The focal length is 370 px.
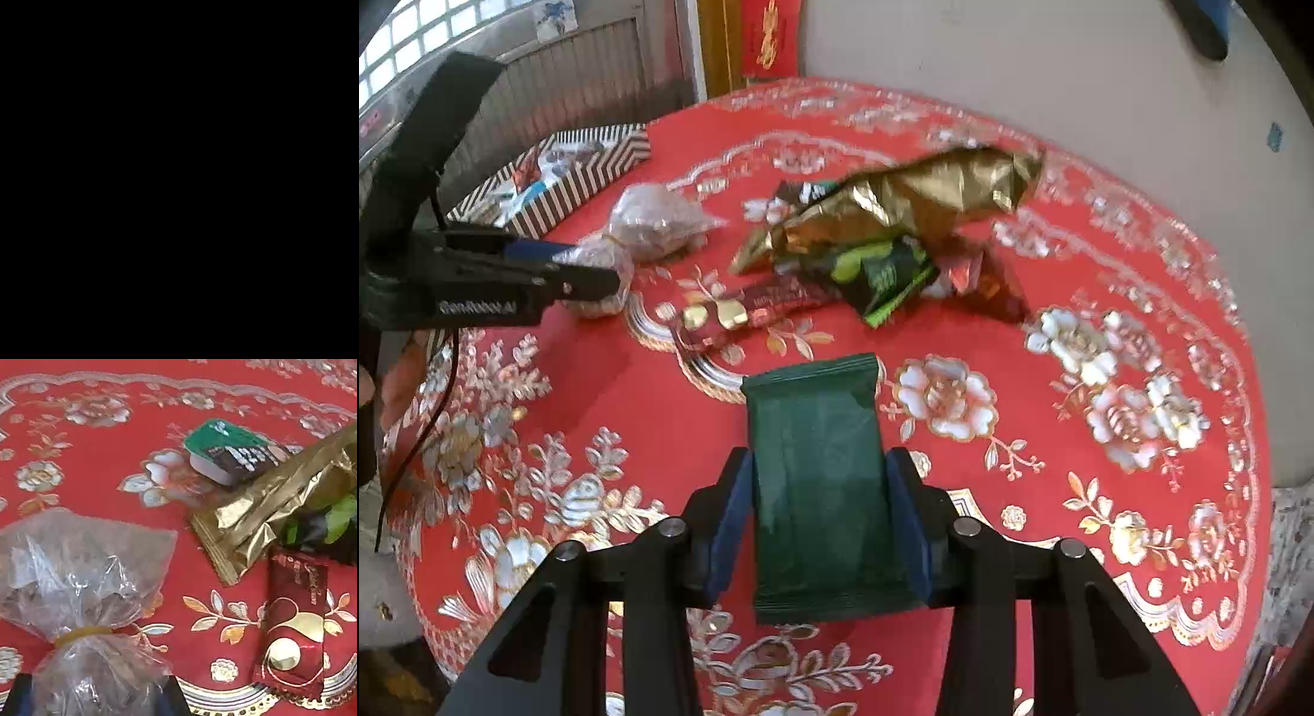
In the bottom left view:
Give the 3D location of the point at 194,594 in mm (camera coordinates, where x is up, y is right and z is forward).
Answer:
(-26, 8, 172)

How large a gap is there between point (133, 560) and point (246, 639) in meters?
0.072

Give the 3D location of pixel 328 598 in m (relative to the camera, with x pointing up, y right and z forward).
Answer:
(-0.030, 0.083, 0.190)

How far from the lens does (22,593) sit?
0.368 feet

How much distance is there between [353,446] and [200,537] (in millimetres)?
97

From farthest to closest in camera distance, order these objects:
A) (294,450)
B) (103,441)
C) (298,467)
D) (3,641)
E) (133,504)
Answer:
(294,450)
(103,441)
(133,504)
(298,467)
(3,641)

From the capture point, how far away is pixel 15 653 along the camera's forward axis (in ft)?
0.439

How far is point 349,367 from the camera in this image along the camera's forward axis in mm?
487

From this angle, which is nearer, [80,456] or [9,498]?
[9,498]

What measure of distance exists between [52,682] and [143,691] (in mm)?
28

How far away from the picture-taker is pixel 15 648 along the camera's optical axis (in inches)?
5.33

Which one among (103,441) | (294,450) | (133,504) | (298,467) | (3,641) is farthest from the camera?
(294,450)

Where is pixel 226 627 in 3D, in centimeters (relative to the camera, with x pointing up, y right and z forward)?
(-4.0, 2.3, 16.4)

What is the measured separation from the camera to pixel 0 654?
0.132 metres

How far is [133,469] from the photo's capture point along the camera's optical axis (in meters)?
0.219

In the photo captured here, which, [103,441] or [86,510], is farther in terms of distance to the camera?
[103,441]

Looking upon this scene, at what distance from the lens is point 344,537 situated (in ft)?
0.642

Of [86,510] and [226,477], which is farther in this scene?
[226,477]

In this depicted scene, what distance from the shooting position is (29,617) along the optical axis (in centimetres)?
11.5

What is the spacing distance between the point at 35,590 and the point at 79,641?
22 millimetres

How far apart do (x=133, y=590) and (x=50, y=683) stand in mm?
41

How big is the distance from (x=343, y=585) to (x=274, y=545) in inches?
1.89

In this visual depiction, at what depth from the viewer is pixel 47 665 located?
0.104 m
